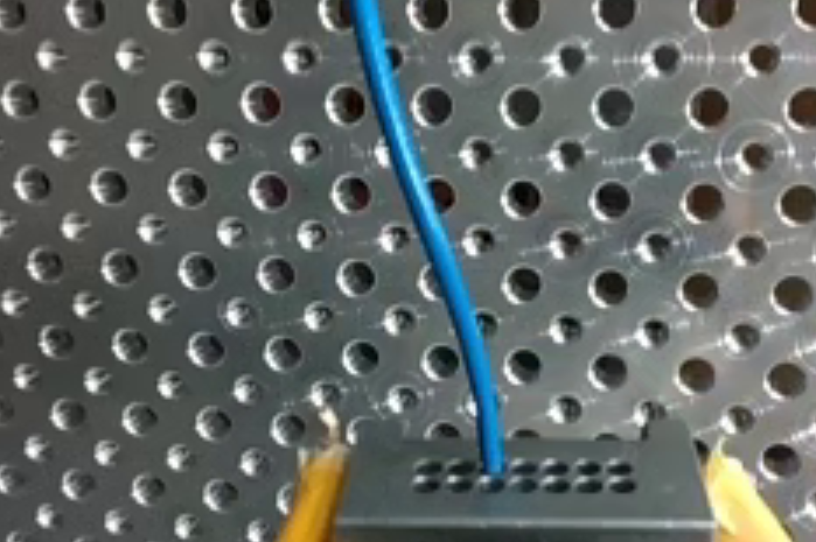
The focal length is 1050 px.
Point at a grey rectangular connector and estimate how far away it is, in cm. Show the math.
Pixel: (579, 529)
Opposite edges: (337, 522), (708, 508)
Apparent size = √((708 − 337)² + (522 − 508)²) = 371 px
True size ≈ 3.9 cm
Distance = focal length × true size / apparent size = 1050 × 3.9 / 371 = 11.0 cm
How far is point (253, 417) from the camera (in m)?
0.267
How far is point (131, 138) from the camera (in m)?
0.249
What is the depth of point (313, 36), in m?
0.233
